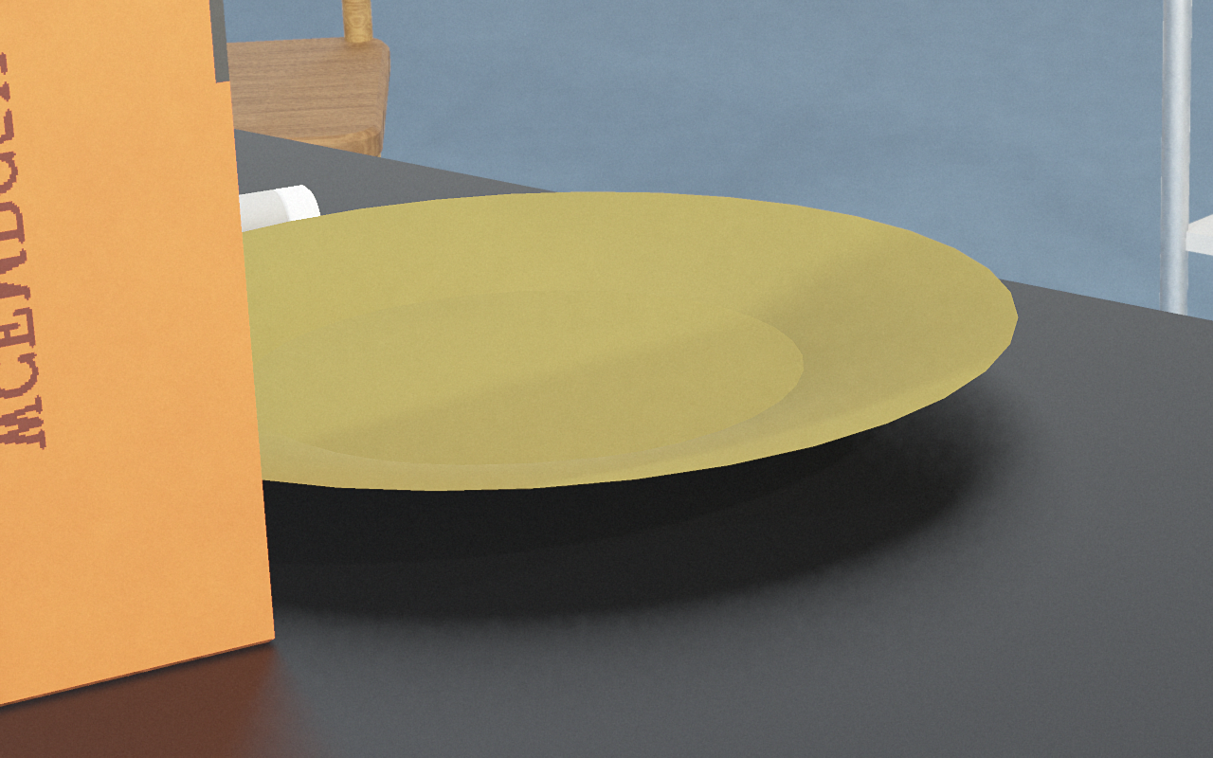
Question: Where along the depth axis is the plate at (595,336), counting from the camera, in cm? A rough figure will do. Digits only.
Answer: 71

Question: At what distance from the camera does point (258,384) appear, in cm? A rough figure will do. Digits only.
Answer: 69

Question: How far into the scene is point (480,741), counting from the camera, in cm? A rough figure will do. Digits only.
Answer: 52

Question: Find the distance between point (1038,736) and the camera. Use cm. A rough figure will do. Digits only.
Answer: 51

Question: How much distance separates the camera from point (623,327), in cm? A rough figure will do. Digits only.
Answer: 71

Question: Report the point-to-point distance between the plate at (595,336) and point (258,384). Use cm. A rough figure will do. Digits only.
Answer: 8

